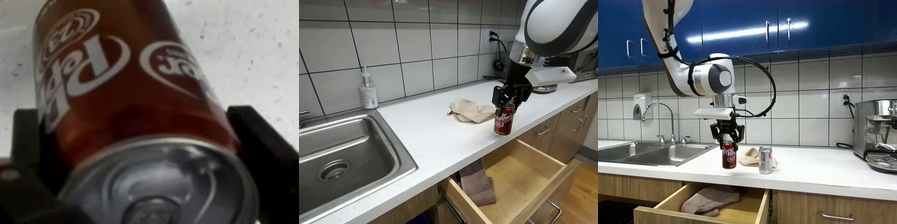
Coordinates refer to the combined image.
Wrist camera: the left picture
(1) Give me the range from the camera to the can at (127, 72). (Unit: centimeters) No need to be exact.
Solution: ~15 cm
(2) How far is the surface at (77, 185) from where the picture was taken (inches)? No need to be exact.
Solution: ~5 in
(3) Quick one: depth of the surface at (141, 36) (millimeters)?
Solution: ~167 mm
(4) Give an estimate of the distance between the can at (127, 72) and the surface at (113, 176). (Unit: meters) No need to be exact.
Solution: ~0.03 m
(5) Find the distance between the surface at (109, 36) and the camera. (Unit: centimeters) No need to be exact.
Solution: ~17 cm
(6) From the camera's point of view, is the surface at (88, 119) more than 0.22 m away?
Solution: no
